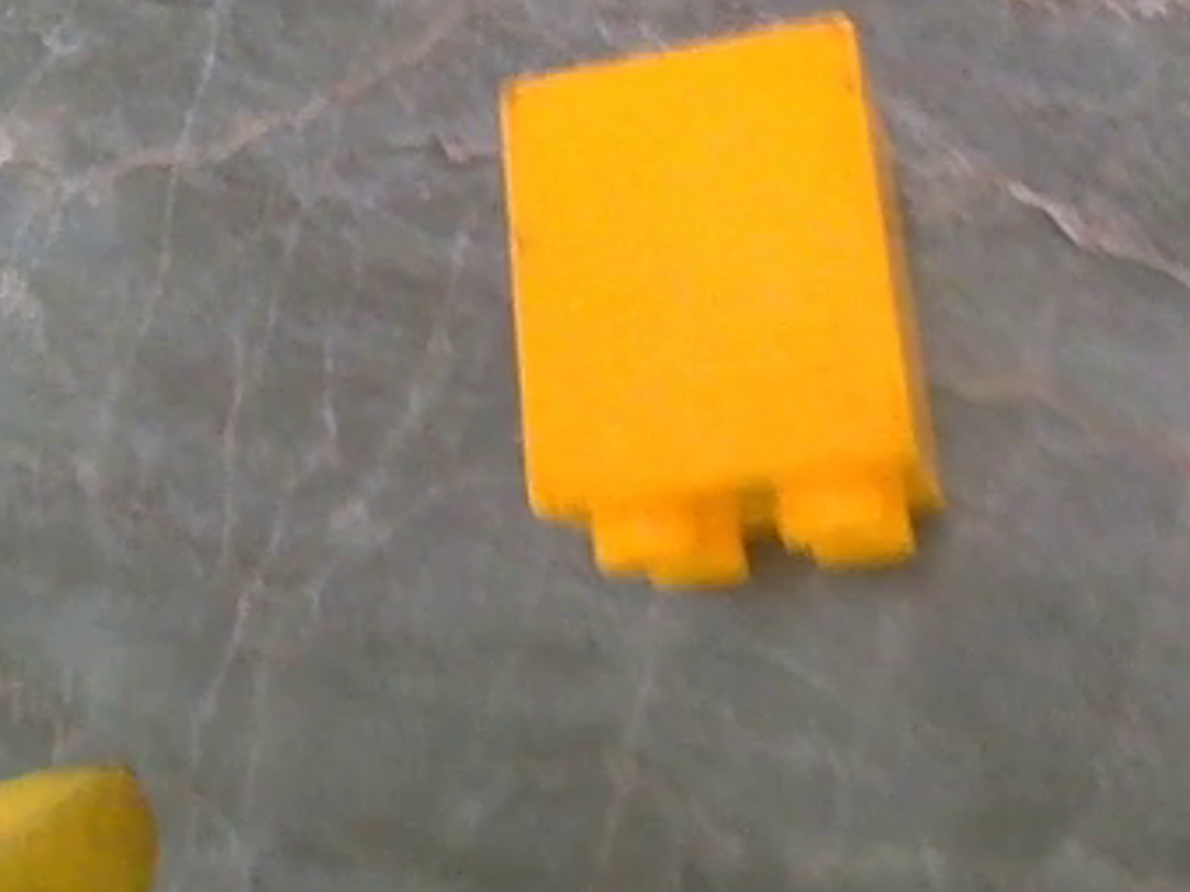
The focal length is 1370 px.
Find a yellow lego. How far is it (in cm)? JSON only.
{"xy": [715, 299], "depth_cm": 11.2}
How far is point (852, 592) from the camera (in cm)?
13.5
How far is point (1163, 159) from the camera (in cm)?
14.0
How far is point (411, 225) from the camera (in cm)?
15.5
